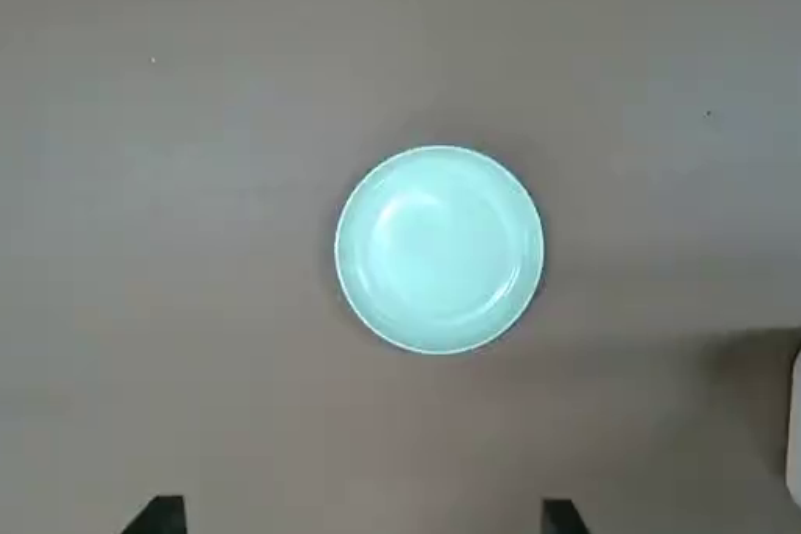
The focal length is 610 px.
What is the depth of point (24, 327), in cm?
63.7
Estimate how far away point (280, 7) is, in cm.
57.7
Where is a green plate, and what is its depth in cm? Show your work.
Location: (439, 228)
Endpoints: (334, 249), (542, 249)
Size in the image = 542 − 334 = 208 px
Physical size ≈ 20.1 cm
Distance from the camera = focal length × physical size ÷ size in the image = 610 × 20.1 ÷ 208 = 58.9 cm
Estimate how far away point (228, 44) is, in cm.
58.4
